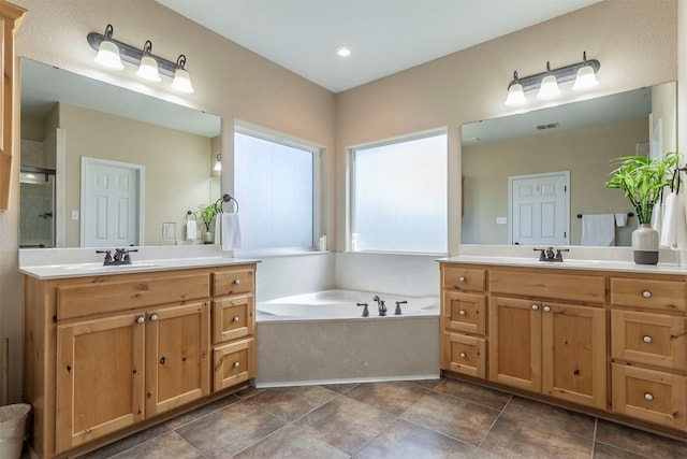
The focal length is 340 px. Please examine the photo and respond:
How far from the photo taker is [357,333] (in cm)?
251

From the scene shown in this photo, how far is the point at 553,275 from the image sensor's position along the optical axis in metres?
2.10

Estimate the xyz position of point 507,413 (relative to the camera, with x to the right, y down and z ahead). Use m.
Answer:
(0.99, 1.11, 2.05)

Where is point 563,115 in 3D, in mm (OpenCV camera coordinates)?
(1634, -847, 2516)

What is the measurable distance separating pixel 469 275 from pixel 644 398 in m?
1.10

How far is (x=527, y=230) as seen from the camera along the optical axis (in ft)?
8.65

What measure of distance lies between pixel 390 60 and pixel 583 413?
306cm

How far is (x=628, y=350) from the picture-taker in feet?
6.11

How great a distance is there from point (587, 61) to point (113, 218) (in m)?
3.39

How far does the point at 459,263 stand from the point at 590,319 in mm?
817

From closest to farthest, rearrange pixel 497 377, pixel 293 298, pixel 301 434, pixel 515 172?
pixel 301 434 → pixel 497 377 → pixel 515 172 → pixel 293 298

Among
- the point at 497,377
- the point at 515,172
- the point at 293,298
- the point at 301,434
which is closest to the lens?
the point at 301,434

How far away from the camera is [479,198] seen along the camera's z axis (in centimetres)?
288

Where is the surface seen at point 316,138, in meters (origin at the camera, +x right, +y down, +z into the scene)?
(-0.30, -0.98, 3.64)

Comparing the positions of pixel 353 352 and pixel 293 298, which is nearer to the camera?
pixel 353 352

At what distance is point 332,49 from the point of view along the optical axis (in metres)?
2.96

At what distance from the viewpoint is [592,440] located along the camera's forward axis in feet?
5.83

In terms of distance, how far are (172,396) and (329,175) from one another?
8.35 ft

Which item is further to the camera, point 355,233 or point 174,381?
point 355,233

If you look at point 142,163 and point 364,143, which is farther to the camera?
point 364,143

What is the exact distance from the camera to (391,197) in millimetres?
3564

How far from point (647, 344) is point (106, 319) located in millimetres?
2828

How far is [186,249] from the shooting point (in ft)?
8.22
